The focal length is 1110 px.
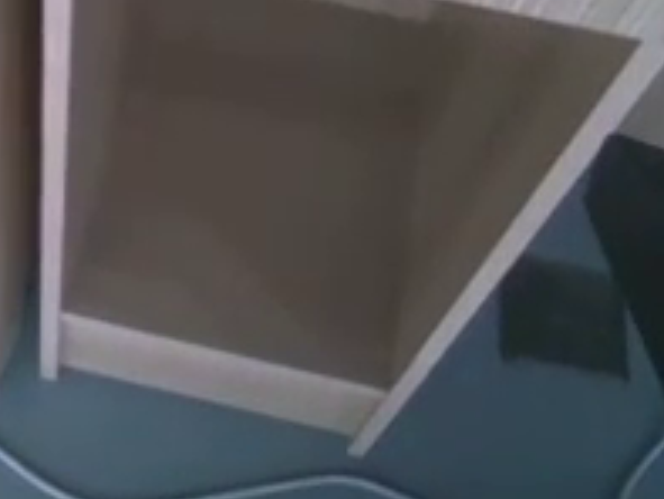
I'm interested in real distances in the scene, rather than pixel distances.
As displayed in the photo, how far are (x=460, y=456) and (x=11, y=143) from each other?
548 mm

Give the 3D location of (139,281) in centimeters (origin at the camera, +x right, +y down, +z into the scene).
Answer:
(-15.9, 2.9, 91.1)

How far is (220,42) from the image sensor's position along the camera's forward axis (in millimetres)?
1066

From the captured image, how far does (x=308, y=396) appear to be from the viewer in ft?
3.113

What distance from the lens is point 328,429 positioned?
1.024m

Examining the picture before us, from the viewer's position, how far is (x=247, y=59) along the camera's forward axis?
1.064 metres

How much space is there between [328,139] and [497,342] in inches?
10.31

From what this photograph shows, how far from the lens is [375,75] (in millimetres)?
1092

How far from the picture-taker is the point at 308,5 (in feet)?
3.670

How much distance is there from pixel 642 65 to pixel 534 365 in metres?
0.592

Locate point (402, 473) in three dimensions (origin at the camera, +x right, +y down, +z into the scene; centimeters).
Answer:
(5.7, 20.3, 104.1)

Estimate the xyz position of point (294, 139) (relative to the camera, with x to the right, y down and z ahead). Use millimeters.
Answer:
(-37, -98, 1027)

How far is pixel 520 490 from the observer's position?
3.488 ft

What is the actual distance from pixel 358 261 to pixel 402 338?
0.090 m

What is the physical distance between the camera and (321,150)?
1.030 m

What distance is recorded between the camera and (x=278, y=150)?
40.07 inches
